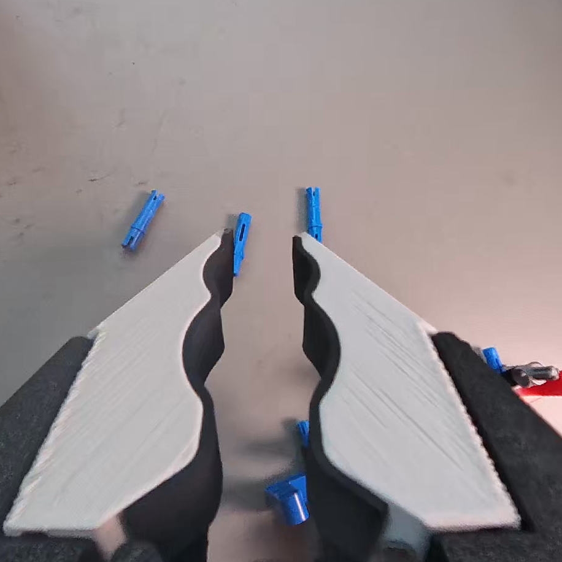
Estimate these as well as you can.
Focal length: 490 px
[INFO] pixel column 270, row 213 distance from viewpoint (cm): 19.1
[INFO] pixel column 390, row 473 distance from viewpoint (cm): 7.0
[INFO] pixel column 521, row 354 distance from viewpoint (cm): 20.3
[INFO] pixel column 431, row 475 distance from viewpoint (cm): 7.0
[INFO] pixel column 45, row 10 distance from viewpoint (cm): 18.8
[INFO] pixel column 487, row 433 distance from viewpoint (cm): 7.6
